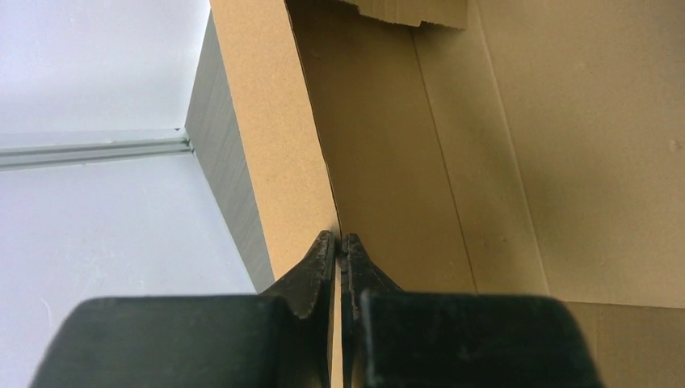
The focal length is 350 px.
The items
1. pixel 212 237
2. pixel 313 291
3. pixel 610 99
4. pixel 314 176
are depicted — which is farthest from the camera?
pixel 212 237

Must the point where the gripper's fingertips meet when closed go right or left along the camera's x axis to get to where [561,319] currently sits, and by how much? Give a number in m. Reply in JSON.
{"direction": "right", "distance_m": 0.023}

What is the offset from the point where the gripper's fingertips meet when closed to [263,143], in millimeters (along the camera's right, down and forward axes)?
(-37, -44, 25)

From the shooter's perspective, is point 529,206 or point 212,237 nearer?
point 529,206

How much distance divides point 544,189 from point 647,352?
112mm

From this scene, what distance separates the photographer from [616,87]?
0.663 feet

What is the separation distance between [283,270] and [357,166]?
0.09 meters

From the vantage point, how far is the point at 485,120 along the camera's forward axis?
26.5 cm

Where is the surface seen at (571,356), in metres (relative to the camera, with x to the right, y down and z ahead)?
(0.020, 0.014, 0.030)

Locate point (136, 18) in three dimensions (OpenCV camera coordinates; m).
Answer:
(-0.337, -0.291, 0.566)

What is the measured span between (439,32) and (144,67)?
0.58 meters

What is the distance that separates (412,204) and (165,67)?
0.62m

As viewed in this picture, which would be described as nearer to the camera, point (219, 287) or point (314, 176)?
point (314, 176)

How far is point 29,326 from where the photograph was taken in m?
0.54

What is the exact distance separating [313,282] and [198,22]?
0.67 meters

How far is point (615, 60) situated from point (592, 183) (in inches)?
2.88

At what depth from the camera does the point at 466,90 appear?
27.3 centimetres

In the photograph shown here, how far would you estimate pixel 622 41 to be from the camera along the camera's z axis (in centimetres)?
19.7

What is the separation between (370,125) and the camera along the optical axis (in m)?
0.25

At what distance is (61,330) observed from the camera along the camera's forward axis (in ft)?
0.11

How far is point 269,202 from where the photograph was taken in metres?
0.18

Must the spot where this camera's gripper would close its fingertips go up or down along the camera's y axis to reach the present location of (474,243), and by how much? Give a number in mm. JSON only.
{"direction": "down", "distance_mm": 21}

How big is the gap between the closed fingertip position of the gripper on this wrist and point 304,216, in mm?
20

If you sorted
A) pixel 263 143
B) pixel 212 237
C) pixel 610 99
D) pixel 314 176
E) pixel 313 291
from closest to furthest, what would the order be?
pixel 313 291 < pixel 314 176 < pixel 263 143 < pixel 610 99 < pixel 212 237

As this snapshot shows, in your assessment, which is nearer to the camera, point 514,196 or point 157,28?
point 514,196

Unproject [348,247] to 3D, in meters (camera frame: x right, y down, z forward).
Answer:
(0.002, 0.018, 0.120)

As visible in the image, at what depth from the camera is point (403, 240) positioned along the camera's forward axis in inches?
9.73
